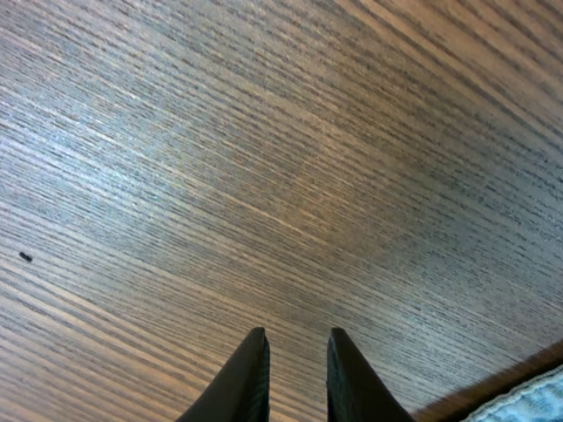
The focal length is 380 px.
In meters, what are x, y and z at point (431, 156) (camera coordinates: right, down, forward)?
(0.039, -0.014, 0.097)

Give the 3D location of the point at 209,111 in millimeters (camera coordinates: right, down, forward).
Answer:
(-18, -25, 99)

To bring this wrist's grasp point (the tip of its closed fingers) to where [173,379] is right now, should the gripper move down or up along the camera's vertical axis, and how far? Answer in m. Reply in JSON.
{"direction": "down", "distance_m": 0.032}

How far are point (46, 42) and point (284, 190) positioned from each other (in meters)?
0.07

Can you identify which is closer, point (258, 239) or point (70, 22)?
point (70, 22)

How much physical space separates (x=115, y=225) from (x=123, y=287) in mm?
24

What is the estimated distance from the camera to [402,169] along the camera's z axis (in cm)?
10.0

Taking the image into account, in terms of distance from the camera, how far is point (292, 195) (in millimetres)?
107

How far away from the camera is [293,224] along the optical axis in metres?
0.11

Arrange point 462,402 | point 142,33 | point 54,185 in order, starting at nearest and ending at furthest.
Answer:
point 142,33 → point 54,185 → point 462,402

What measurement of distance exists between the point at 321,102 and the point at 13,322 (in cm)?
13.8

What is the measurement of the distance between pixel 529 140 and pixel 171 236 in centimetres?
10.2

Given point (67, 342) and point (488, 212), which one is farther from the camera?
point (67, 342)

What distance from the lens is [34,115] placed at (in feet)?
0.34

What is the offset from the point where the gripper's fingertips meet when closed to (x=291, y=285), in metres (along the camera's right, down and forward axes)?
(-0.001, -0.010, 0.026)

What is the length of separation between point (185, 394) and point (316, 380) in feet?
0.18

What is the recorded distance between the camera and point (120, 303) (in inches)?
5.26

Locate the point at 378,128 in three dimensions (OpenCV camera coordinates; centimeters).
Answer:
(2.5, -2.1, 9.5)

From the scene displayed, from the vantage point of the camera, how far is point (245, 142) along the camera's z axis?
10.1 cm

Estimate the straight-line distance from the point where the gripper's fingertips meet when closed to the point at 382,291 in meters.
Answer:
0.04

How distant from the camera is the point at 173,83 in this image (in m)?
0.10

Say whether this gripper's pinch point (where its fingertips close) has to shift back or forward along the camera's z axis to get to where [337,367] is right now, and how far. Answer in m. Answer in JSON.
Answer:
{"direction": "back", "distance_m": 0.022}

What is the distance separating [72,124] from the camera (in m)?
0.10

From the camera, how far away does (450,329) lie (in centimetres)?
12.3

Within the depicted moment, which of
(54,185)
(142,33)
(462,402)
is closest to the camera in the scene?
(142,33)

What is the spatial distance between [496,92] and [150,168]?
0.09m

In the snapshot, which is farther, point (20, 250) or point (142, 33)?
point (20, 250)
